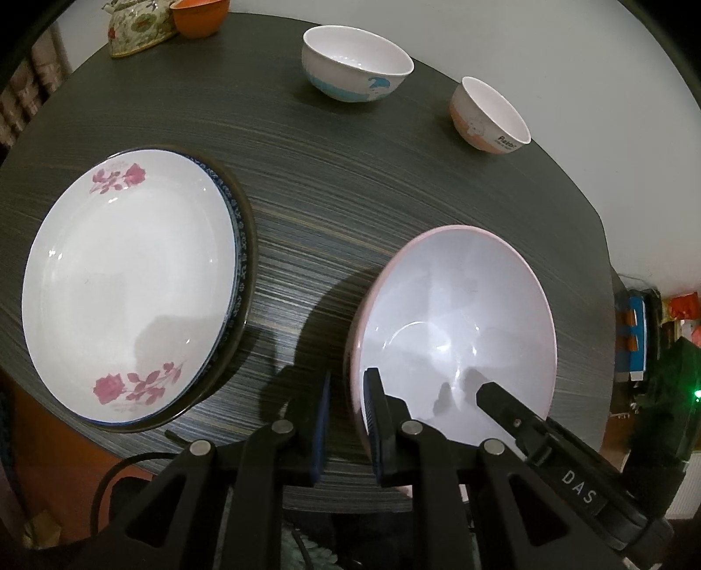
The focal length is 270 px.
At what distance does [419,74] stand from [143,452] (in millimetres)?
531

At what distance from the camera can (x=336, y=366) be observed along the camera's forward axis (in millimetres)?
180

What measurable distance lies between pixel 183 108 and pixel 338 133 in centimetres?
15.5

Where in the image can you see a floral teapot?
[135, 31]

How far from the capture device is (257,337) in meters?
0.166

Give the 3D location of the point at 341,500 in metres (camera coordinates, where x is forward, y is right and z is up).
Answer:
(0.164, -0.003, -0.154)

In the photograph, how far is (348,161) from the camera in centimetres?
21.1

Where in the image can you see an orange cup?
(200, 17)

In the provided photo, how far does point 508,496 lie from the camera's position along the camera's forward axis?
4.4 centimetres

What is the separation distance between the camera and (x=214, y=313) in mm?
135

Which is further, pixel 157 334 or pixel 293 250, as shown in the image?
pixel 293 250

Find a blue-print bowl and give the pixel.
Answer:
(357,63)

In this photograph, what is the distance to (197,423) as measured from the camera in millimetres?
143

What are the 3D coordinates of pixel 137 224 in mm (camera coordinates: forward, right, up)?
(139, -143, 51)

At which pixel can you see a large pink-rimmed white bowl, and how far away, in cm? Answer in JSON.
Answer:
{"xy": [455, 324], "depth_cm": 18.6}

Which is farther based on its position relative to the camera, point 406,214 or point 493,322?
point 406,214

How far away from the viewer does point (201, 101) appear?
0.581 feet

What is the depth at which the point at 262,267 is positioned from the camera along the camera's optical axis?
174mm

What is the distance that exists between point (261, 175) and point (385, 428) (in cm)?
18.9

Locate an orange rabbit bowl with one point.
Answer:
(490, 114)

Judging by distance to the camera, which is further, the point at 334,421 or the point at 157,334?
the point at 334,421

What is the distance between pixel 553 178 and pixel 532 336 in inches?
16.42
